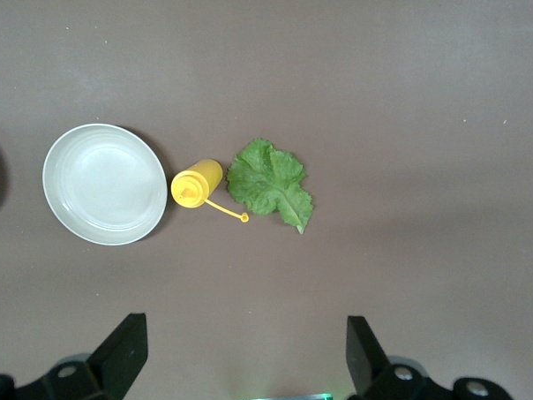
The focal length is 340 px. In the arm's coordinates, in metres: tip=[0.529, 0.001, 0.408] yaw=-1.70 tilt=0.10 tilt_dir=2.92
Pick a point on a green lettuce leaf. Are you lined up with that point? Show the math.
Green lettuce leaf: pixel (265, 175)
Spot straight below the gripper: (265, 183)
Offset right in the image ≈ 0.000 m
Offset up in the image ≈ 0.014 m
Image right, in the arm's axes = (cos(yaw), sin(yaw)) = (cos(-1.70), sin(-1.70)) = (-0.129, -0.992)
Image up, in the arm's axes = (-sin(yaw), cos(yaw)) = (0.992, -0.129)
Move = offset right × image right + offset up × image up = 0.000 × (-0.129, -0.992) + 0.014 × (0.992, -0.129) = (0.014, -0.002) m
New position = tip + move = (0.529, 0.001) + (0.014, -0.002) = (0.543, -0.001) m
Length of the move = √(0.014² + (-0.002)²) = 0.014 m
Lined up (within 0.02 m)? 0.014 < 0.02, so yes
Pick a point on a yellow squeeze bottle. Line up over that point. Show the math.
Yellow squeeze bottle: pixel (194, 184)
Spot straight below the gripper: (265, 183)
Offset right in the image ≈ -0.082 m
Offset up in the image ≈ 0.025 m
Image right, in the arm's axes = (cos(yaw), sin(yaw)) = (cos(-1.70), sin(-1.70)) = (-0.129, -0.992)
Image up, in the arm's axes = (-sin(yaw), cos(yaw)) = (0.992, -0.129)
Move = offset right × image right + offset up × image up = -0.082 × (-0.129, -0.992) + 0.025 × (0.992, -0.129) = (0.035, 0.078) m
New position = tip + move = (0.529, 0.001) + (0.035, 0.078) = (0.564, 0.079) m
Length of the move = √(0.035² + 0.078²) = 0.085 m
Lined up already (within 0.02 m)? 0.085 ≥ 0.02, so no
